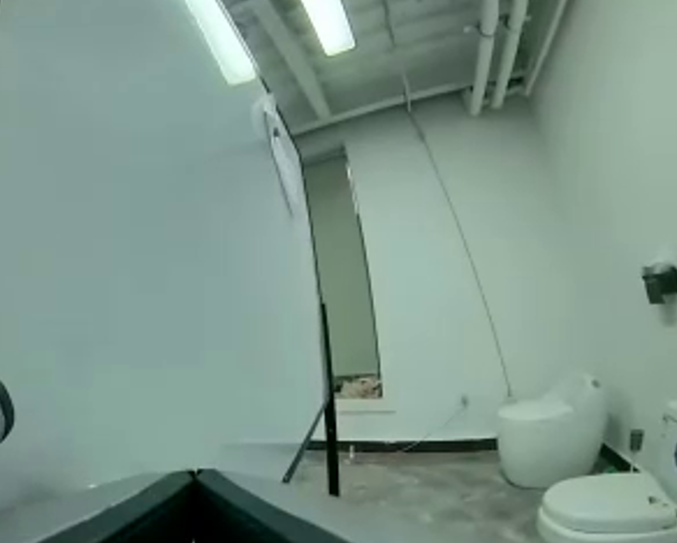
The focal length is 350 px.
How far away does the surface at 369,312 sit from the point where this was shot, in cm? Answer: Its depth is about 263.2 cm.
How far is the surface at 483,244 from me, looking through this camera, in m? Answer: 2.453 m from the camera.
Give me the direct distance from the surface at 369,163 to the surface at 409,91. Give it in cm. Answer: Best guess: 57.6 cm.
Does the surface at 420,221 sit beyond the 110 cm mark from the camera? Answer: Yes.
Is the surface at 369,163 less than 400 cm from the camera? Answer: Yes.
